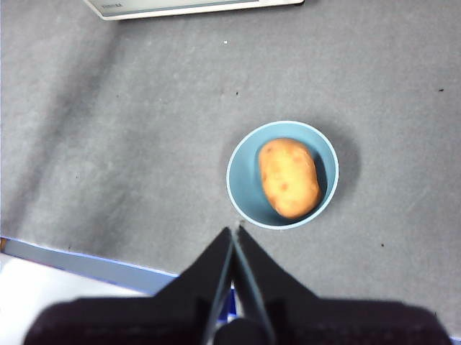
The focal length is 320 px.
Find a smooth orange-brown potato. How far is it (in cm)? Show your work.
Position in the image: (289, 177)
Endpoints: (280, 138), (297, 217)
Size in pixels = √((297 - 280)² + (217 - 138)²) = 81 px
Actual size ≈ 8.8 cm
Distance = focal length · actual size / size in pixels = 320 · 8.8 / 81 = 34.8 cm
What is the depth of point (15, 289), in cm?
50.6
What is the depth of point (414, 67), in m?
0.385
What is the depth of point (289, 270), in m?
0.366
